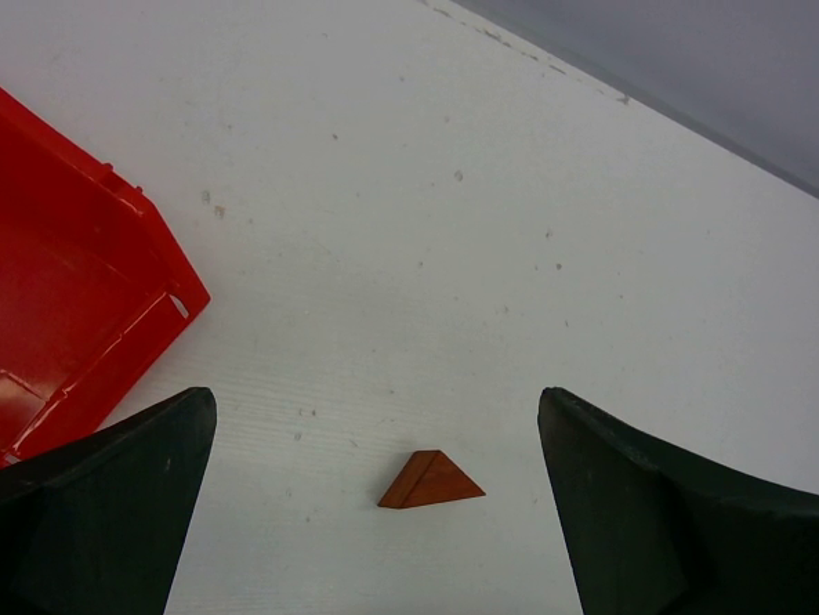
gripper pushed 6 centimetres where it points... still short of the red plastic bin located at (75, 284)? yes
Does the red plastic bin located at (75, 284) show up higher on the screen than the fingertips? Yes.
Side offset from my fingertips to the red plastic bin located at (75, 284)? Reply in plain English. Seen from the wrist camera, the red plastic bin located at (75, 284) is offset from the fingertips by 6.1 inches left.
